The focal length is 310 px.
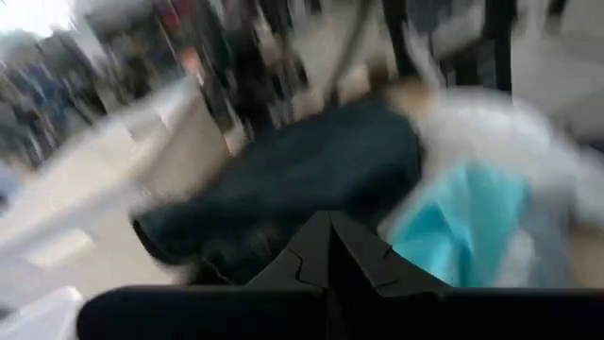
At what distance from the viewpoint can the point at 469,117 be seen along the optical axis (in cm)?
41.9

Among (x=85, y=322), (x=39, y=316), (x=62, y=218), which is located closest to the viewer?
(x=85, y=322)

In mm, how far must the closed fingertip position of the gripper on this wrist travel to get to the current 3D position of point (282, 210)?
170

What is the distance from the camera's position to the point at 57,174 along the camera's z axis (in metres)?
0.56

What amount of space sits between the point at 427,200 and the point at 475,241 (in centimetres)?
4.3

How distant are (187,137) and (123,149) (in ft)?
1.00

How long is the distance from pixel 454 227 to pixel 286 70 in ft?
1.34

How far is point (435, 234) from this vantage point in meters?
0.23

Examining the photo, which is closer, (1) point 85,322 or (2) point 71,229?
(1) point 85,322

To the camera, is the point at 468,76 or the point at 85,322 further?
the point at 468,76

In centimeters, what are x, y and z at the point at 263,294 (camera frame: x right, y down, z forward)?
(-0.5, 1.4, 3.4)

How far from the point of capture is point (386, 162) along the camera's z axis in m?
0.29

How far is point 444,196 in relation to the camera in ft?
0.77

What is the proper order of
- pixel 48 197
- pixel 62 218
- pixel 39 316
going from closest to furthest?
pixel 39 316, pixel 62 218, pixel 48 197

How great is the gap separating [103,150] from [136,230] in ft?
1.57

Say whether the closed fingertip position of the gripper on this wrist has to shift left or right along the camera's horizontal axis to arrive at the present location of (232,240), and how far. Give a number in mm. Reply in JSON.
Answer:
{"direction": "left", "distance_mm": 77}

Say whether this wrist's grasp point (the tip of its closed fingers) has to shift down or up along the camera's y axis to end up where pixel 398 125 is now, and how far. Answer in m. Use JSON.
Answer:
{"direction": "up", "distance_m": 0.073}

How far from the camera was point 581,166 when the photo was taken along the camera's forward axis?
315mm

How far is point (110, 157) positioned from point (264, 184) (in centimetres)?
53.6

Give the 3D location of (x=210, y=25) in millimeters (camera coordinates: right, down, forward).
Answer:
(-160, -252, 522)

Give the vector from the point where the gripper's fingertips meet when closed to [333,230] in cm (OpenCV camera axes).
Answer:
(-0.2, -0.2, -2.2)

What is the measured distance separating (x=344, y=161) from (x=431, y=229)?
115 millimetres

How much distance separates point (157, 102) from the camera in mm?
640

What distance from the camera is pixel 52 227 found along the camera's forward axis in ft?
1.10

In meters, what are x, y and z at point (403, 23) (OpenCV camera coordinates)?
(0.223, -0.336, 0.683)

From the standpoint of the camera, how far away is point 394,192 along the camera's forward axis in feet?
0.94
